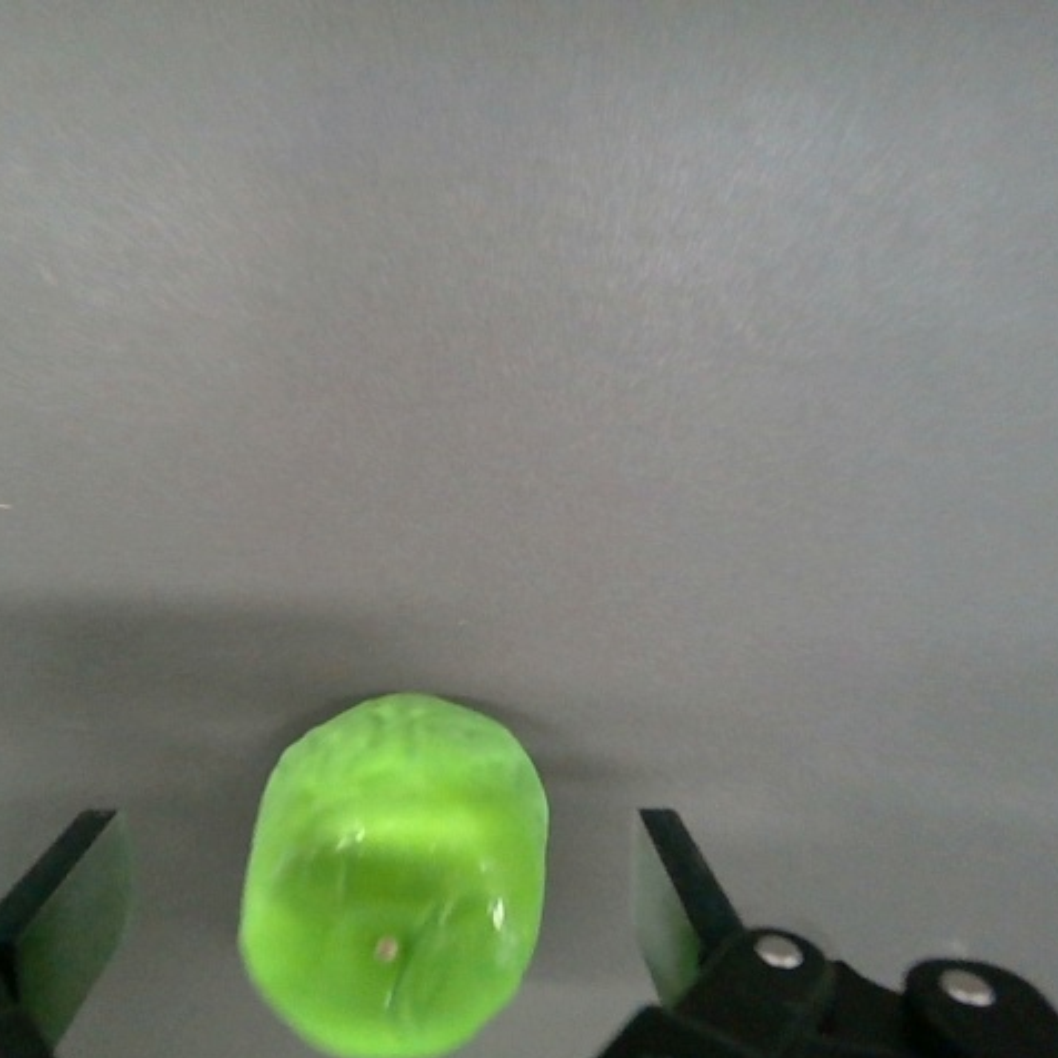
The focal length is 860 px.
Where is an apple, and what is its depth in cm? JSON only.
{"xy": [396, 901], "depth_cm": 15.9}
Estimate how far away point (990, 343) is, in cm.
22.1
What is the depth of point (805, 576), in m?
0.23
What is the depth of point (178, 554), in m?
0.23
